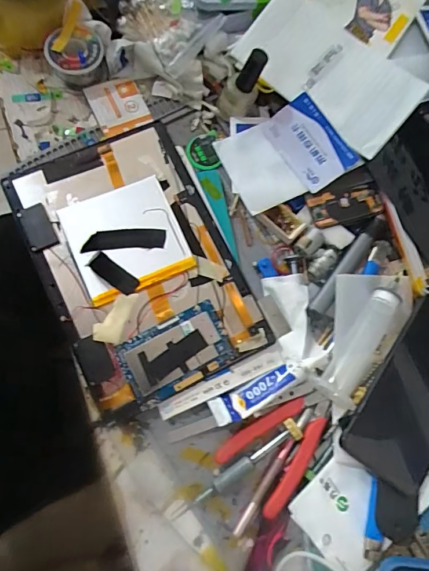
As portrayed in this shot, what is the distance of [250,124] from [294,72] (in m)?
0.062

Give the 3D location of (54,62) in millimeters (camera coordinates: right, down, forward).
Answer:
(-153, -213, 394)

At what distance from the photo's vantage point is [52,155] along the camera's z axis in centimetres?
39.4

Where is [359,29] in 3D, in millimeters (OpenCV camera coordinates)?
(142, -251, 402)

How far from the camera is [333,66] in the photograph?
0.400 m

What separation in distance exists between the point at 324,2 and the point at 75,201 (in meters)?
0.309

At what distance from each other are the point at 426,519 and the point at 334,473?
8.3 centimetres

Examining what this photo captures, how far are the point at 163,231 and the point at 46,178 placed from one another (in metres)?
0.120

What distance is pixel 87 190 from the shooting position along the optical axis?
1.238 feet

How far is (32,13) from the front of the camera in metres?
0.402

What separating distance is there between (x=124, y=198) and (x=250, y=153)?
0.129 meters

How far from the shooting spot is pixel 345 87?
398 millimetres

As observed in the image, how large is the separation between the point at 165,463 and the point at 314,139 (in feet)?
1.056

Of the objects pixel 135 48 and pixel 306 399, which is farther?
pixel 135 48

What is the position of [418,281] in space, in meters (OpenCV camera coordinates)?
(0.186, -0.003, 0.374)

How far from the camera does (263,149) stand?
400mm

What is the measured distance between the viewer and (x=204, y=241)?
0.373 m

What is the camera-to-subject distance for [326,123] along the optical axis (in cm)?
39.1

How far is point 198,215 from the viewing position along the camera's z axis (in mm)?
379

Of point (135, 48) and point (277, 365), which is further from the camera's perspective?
point (135, 48)

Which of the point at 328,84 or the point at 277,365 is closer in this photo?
the point at 277,365
